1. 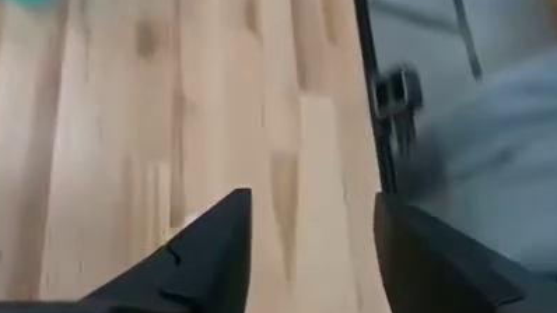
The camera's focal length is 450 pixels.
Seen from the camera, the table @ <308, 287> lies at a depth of 414 millimeters.
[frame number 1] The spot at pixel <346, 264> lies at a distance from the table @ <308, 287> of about 50 millimeters.
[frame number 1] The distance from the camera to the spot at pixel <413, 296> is 83 millimeters.
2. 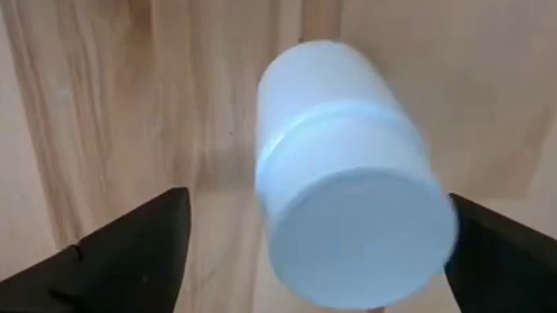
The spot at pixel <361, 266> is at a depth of 95 millimeters.
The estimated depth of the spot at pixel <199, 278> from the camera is 183 millimeters.
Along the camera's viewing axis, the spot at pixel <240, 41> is 142 millimeters out.
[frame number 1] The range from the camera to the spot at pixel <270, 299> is 392 millimeters.
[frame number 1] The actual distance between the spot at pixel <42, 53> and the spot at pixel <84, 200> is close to 129 millimeters.
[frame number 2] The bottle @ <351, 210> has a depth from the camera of 90 millimeters.
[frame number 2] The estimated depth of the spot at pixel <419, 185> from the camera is 88 millimeters.
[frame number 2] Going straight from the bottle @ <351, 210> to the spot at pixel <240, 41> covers 75 millimeters.
